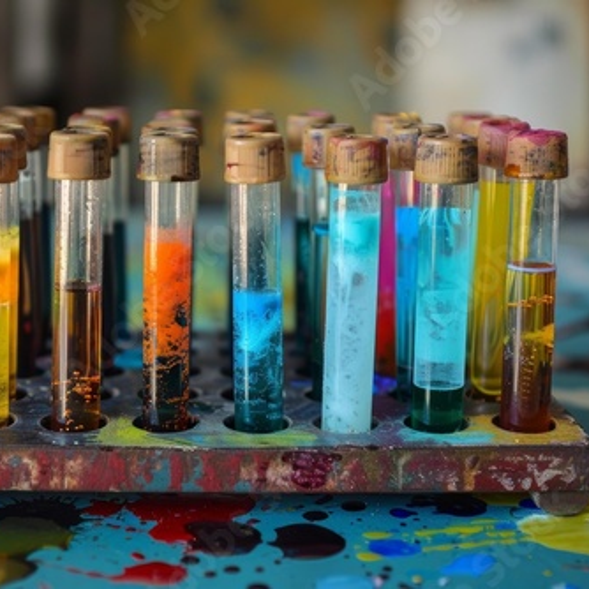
Depth to the cork stopper @ <447, 159>, please. 62.2 centimetres.
How far off is the glass test tube @ <531, 277> from whoever took this picture? 63.1 centimetres.
Depth to the test tube rack @ <203, 450>, please. 62.4 centimetres.
how far is it the glass test tube @ <531, 277> to the test tube @ <76, 275> 15.5 centimetres.
Depth of the test tube @ <76, 275> from the viewer? 63.2 centimetres.
Find the distance between the point at <348, 217> and the camera. 62.5 centimetres.
